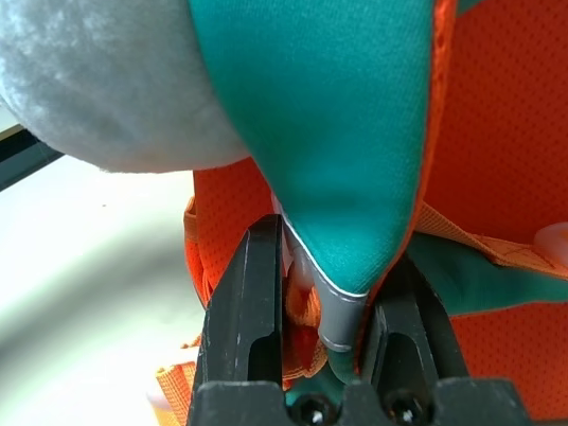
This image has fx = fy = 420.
Distance of the backpack at (499, 163) from the lens?
A) 129 millimetres
B) 41 millimetres
C) 60 millimetres
D) 88 millimetres
A) 129 millimetres

Distance of the point at (433, 350) from the lens?
A) 77 millimetres
B) 46 millimetres
C) 213 millimetres
D) 128 millimetres
A) 77 millimetres

Distance of the point at (118, 379) from the lens?
A) 1822 millimetres
B) 984 millimetres
C) 532 millimetres
D) 287 millimetres
D) 287 millimetres

Distance of the point at (348, 303) from the lens?
A) 41 millimetres
B) 20 millimetres
C) 9 millimetres
D) 86 millimetres
D) 86 millimetres

Distance of the point at (556, 52) from the lens?
A) 115 millimetres
B) 213 millimetres
C) 395 millimetres
D) 732 millimetres
A) 115 millimetres

Distance of the point at (516, 412) from the lens?
A) 128 millimetres
B) 29 millimetres
C) 269 millimetres
D) 61 millimetres
D) 61 millimetres

the camera and the point at (210, 391) more than 100 millimetres apart?
A) Yes
B) No
B) No

